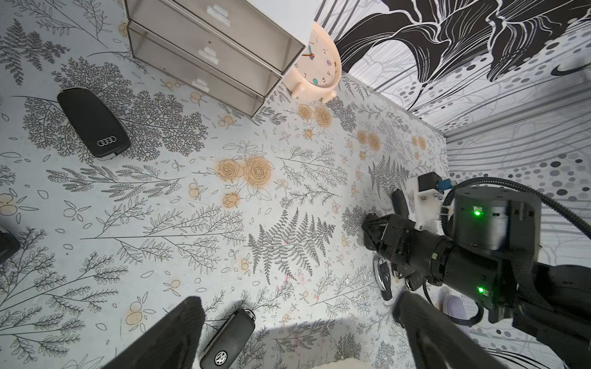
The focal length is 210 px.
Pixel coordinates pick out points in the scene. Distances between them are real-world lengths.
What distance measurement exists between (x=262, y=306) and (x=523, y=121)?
813 mm

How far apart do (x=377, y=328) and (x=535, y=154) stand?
0.62 m

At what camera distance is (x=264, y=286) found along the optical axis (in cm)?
28.6

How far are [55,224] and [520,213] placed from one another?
0.44m

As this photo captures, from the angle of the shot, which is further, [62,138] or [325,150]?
[325,150]

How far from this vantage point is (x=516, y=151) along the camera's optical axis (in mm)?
591

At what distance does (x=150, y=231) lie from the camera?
22.7cm

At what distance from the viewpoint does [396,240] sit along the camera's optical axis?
306mm

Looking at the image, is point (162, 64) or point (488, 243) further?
point (162, 64)

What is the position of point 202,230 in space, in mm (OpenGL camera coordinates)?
(-119, -52, -255)

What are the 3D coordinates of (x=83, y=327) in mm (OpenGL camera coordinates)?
(-198, -122, -189)

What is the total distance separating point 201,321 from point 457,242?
10.87 inches

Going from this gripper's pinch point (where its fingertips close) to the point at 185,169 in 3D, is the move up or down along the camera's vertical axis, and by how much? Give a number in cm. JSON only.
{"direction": "up", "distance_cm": 6.9}

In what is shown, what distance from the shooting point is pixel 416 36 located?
40.4 centimetres

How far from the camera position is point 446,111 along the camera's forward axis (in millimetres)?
613

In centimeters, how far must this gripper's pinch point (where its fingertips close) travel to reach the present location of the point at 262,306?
21.7

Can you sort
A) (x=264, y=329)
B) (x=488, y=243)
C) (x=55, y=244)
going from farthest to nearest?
(x=264, y=329)
(x=488, y=243)
(x=55, y=244)

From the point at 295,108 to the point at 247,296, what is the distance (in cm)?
28.6

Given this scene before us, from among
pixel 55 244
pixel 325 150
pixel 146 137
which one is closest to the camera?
pixel 55 244

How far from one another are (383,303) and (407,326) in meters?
0.37

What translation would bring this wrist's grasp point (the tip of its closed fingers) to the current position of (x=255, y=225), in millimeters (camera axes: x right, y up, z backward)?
(-61, -2, -196)

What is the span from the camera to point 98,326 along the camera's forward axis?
0.20 m

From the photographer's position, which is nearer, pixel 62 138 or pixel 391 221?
pixel 62 138

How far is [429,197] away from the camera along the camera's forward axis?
1.063ft

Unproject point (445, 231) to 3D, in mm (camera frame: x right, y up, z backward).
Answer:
(211, -61, -299)

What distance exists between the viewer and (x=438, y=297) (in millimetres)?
510

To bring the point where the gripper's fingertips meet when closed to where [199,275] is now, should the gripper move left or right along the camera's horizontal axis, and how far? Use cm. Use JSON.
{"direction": "left", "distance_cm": 11.8}
